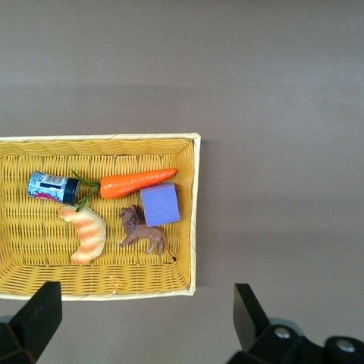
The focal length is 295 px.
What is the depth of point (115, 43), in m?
0.51
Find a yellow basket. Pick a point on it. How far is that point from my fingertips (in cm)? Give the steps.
Where the fingertips would meet: at (150, 290), depth ≈ 16.4 cm
Yellow basket: at (81, 284), depth ≈ 54.3 cm
Forward = object depth - fingertip depth = 54.3 - 16.4 = 37.9 cm
Right of the fingertips ≈ -15.4 cm
Down from the fingertips ≈ 12.9 cm
Total distance = √(forward² + right² + down²) = √(37.9² + (-15.4)² + 12.9²) = 42.9 cm
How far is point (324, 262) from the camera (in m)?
0.60
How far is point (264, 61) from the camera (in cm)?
52.9
